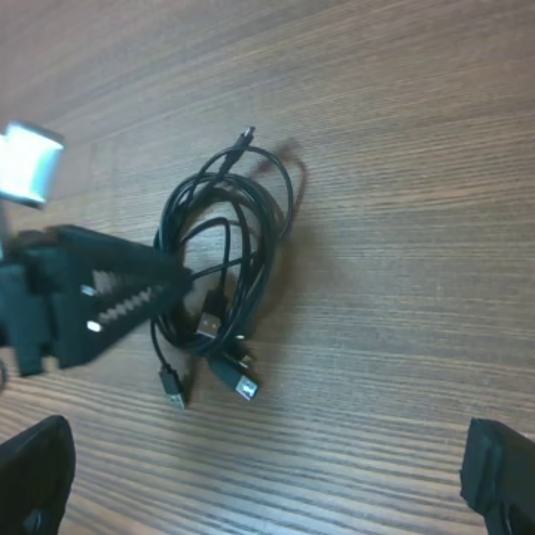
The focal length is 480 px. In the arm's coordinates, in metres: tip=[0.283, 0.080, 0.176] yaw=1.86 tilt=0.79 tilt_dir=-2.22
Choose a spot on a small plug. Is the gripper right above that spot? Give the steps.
Small plug: pixel (167, 373)
Going straight down, the gripper lands at: (458, 391)
Offset right in the image ≈ -0.199 m
Offset up in the image ≈ 0.004 m
Image right, in the arm's axes = (cos(yaw), sin(yaw)) = (cos(1.86), sin(1.86)) = (-0.285, 0.958)
Image up, in the arm's axes = (-sin(yaw), cos(yaw)) = (-0.958, -0.285)
Move = offset right × image right + offset up × image up = -0.199 × (-0.285, 0.958) + 0.004 × (-0.958, -0.285) = (0.053, -0.192) m
Goal = tip + move = (0.283, 0.080) + (0.053, -0.192) = (0.336, -0.112) m
Length of the move = √(0.053² + (-0.192)²) = 0.199 m
Lined up (within 0.02 m)? 0.199 ≥ 0.02, so no
